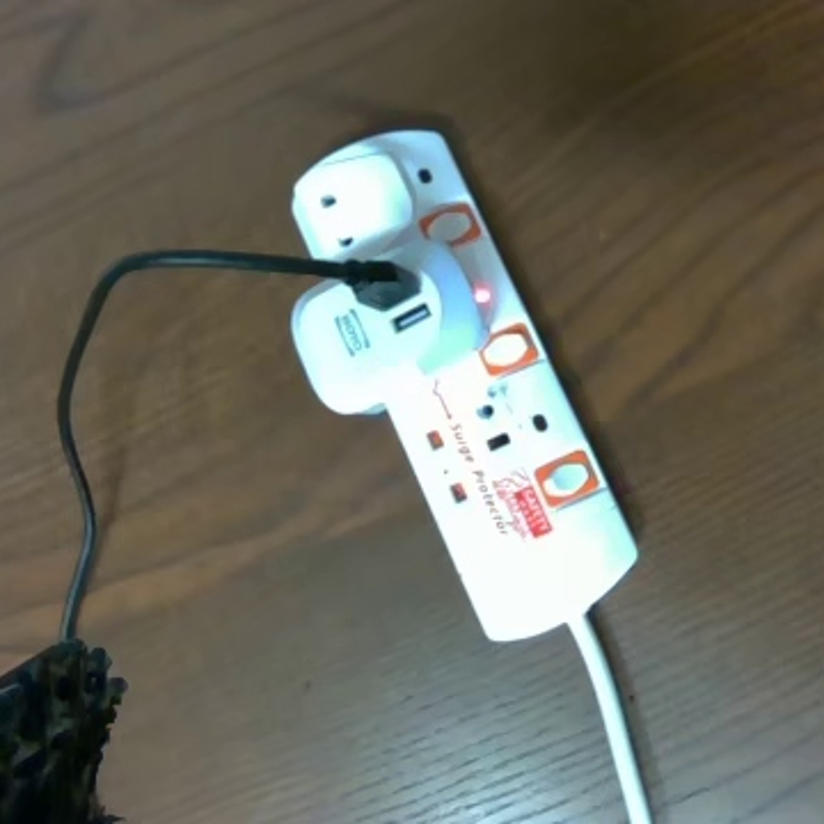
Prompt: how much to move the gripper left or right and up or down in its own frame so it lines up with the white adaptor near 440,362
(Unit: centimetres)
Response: 0.3 cm left, then 2.3 cm down.

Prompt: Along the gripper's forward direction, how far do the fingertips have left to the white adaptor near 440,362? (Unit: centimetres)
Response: 17.3 cm forward.

